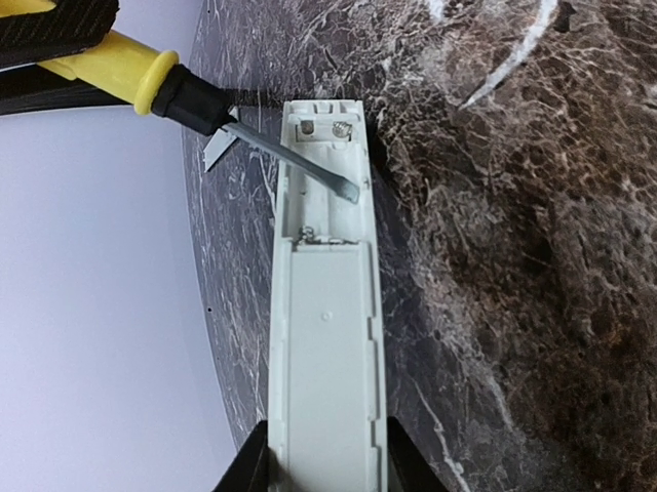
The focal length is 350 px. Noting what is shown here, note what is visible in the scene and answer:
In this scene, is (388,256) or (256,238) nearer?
(388,256)

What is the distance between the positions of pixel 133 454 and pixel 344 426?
0.545 m

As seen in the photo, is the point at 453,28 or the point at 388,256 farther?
the point at 388,256

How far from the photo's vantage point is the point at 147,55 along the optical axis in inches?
2.78

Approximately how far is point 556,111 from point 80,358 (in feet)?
2.052

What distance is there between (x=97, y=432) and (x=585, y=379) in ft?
1.987

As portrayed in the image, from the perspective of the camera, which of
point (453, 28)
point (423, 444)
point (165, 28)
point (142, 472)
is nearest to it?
point (453, 28)

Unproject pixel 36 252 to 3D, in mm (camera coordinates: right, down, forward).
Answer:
(-498, 9, 479)

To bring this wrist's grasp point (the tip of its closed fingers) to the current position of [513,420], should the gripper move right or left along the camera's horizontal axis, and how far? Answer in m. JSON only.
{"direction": "right", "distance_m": 0.054}

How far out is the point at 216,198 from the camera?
14.95 inches

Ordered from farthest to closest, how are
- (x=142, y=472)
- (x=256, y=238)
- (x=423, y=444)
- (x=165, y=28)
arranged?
(x=165, y=28) → (x=142, y=472) → (x=256, y=238) → (x=423, y=444)

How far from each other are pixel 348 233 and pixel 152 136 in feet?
2.278

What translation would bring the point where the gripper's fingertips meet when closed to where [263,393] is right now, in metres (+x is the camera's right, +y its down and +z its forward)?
(-0.053, 0.076, 0.202)

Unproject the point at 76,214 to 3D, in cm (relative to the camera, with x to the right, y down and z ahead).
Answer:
(-44.4, -6.0, 53.5)

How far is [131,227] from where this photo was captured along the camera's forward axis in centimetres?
57.3

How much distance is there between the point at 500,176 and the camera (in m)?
0.084

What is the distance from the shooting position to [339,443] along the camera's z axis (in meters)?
0.074

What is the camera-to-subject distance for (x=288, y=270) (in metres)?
0.093

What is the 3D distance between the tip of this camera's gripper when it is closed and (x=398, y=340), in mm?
49

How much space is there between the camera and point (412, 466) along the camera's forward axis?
64mm

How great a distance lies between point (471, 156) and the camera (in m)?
0.092

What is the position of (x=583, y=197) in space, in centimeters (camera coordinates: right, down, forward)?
(6.0, -1.1, 6.4)

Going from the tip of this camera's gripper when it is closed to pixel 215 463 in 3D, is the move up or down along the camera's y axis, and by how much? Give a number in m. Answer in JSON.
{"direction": "down", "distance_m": 0.295}

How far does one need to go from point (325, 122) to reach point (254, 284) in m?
0.187

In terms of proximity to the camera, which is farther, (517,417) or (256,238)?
(256,238)

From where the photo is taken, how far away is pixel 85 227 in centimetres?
53.5

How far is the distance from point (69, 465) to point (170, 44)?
780mm
